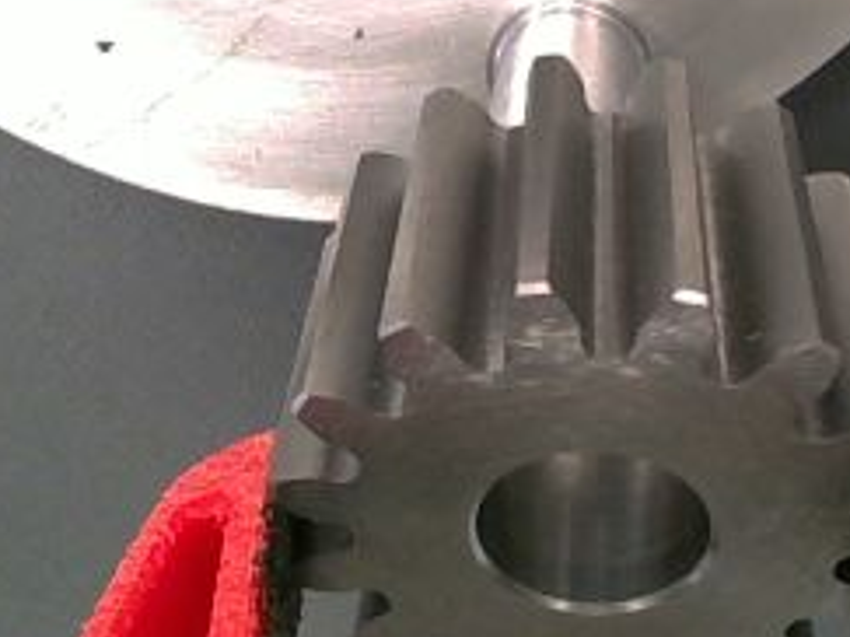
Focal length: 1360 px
How wide do my fingers need to spread to hold the toothed steel gear?
Answer:
About 4.5 cm.
What's the distance from my viewpoint to the toothed steel gear?
Answer:
About 8.1 cm.
